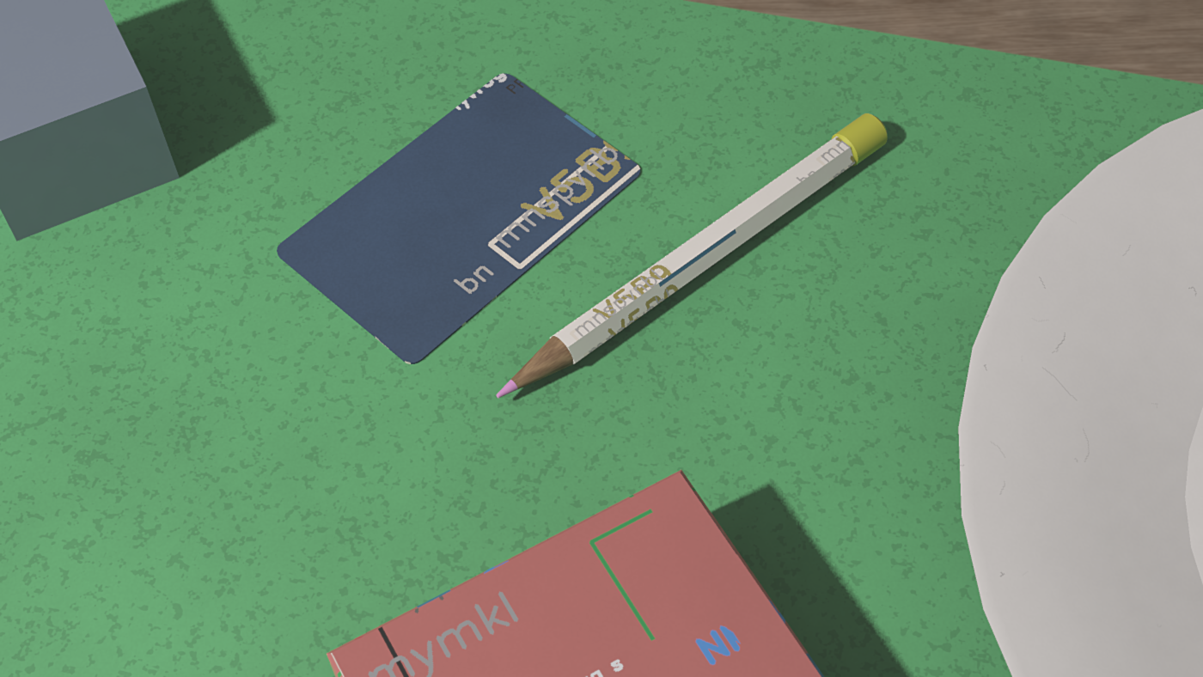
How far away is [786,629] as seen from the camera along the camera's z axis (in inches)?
13.63

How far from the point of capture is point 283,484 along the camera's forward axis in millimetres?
400

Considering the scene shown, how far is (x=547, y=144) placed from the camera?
0.456m

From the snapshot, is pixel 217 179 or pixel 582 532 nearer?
pixel 582 532

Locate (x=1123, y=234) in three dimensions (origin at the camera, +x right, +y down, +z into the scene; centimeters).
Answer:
(13.0, -2.6, 41.6)

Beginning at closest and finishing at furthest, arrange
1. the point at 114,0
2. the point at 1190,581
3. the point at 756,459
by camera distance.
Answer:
the point at 1190,581 → the point at 756,459 → the point at 114,0

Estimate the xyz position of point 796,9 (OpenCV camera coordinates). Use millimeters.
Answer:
(203, -343, 1738)

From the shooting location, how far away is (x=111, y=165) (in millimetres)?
438

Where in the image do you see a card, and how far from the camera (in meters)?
[457,216], 0.443 meters

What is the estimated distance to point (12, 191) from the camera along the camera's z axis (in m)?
0.428

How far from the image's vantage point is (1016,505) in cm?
37.3

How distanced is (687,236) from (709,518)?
4.01 inches

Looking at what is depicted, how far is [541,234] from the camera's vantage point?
43.9 centimetres

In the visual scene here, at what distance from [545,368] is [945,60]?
15.4 cm

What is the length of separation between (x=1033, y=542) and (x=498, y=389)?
0.133 m

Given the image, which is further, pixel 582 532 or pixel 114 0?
pixel 114 0

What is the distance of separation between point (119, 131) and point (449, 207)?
8.7 centimetres

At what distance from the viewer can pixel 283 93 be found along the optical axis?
1.542 feet
